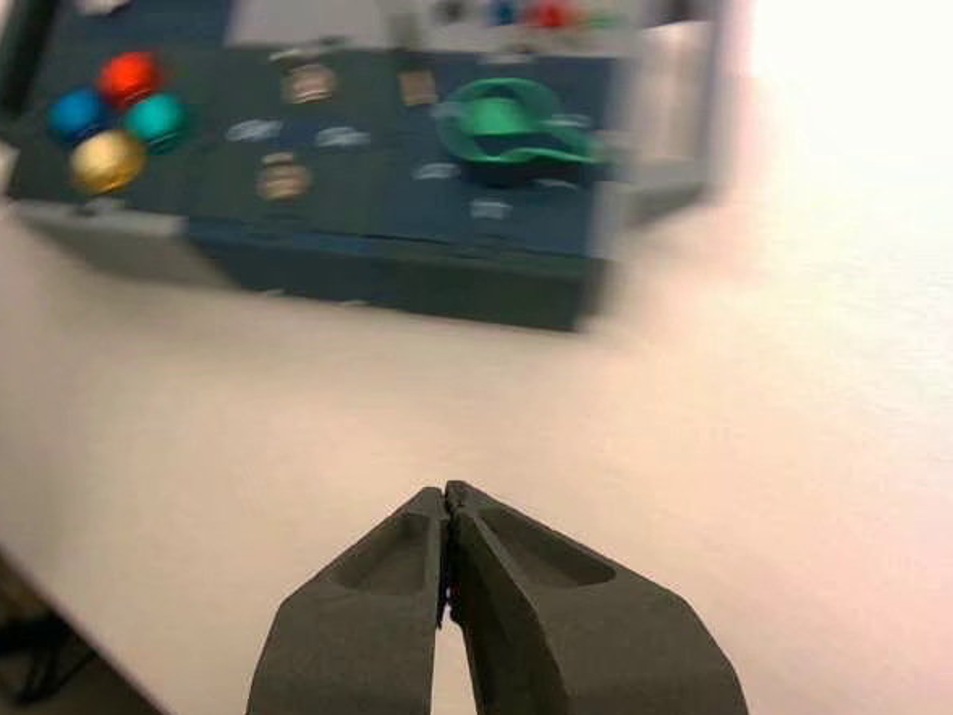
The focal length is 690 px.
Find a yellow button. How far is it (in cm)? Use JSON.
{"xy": [107, 157], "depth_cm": 34.4}
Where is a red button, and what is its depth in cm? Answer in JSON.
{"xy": [130, 80], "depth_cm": 35.2}
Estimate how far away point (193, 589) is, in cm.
38.2
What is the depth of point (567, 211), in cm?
29.9
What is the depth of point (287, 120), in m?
0.338
